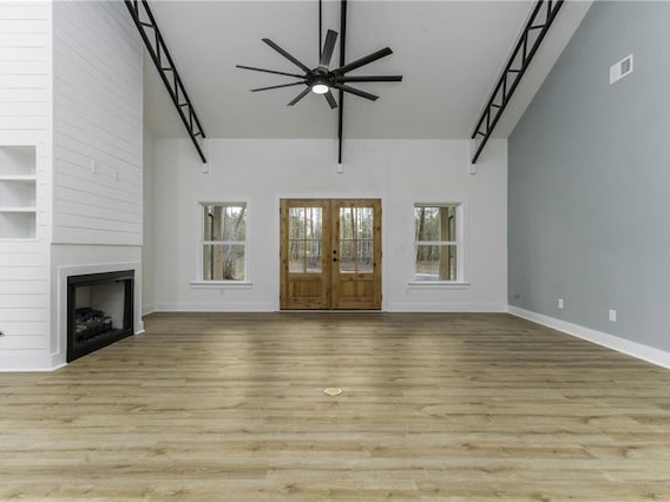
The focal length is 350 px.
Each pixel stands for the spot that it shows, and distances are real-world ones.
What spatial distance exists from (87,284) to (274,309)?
3307 mm

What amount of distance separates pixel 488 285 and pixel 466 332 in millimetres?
2104

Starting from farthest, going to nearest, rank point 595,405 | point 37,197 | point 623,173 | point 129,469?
point 623,173
point 37,197
point 595,405
point 129,469

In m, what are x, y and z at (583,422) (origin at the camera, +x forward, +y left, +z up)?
(2.32, -1.62, -1.12)

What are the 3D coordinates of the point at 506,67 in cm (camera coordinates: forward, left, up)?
(519, -252, 270)

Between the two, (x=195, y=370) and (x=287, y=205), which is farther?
(x=287, y=205)

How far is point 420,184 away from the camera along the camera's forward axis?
21.8 ft

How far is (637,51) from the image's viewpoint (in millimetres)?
3828

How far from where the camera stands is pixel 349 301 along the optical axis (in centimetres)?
660

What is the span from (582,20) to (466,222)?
3272 mm

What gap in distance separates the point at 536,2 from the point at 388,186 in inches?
129

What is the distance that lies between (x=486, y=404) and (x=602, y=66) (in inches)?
172

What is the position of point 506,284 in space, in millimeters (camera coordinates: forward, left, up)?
(6625, -3218, -631)

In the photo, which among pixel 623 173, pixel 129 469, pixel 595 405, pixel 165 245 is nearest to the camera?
pixel 129 469

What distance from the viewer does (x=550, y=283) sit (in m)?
5.35

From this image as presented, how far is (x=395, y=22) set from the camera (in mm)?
4693

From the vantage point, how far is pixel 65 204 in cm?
338

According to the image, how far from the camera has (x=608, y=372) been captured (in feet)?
10.8

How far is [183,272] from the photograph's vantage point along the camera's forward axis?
6.47 m

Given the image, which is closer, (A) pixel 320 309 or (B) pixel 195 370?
(B) pixel 195 370

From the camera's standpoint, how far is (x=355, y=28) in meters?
4.72

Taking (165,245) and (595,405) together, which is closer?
(595,405)

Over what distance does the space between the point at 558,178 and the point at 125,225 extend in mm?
6035
